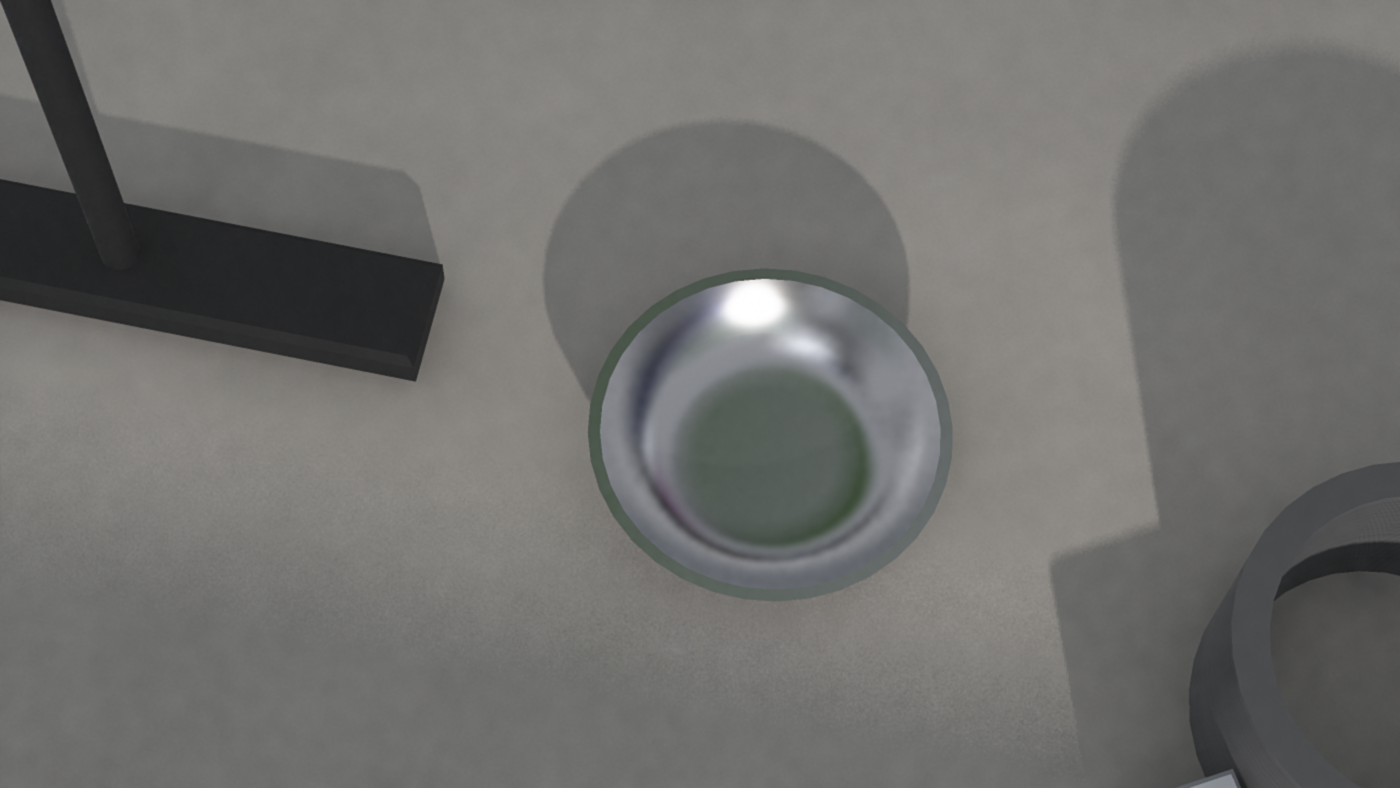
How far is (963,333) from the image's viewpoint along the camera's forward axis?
65.6 centimetres

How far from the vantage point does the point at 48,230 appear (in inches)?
25.53

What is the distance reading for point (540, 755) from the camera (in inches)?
23.83

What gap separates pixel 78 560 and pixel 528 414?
11.6 centimetres

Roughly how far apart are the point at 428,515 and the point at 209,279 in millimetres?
83

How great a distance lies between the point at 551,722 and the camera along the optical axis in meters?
0.609

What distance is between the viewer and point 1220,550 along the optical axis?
632 mm

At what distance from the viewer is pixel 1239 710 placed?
0.570m

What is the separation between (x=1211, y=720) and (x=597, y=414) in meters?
0.163

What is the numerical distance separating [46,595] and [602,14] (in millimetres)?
215

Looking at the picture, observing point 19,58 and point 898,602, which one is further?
point 19,58

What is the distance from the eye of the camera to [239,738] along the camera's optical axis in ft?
1.985

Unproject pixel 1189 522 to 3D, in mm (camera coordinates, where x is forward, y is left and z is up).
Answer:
(635, -122, -32)

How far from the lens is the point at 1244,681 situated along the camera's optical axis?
0.567 meters

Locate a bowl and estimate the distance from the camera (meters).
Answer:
(770,434), 0.638 meters

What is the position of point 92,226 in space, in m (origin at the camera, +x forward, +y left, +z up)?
(0.625, 0.149, 0.041)
